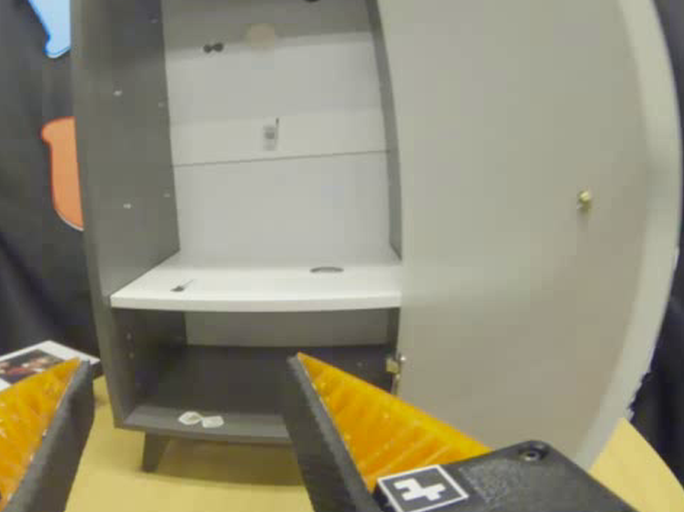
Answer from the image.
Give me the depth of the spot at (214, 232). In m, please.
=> 0.736 meters
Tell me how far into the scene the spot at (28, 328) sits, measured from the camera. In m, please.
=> 1.022 meters
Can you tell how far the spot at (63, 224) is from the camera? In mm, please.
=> 954 millimeters
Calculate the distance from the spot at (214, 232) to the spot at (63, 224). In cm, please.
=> 49.5 centimeters
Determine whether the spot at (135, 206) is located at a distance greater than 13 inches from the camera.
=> Yes
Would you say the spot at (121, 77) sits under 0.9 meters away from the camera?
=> Yes
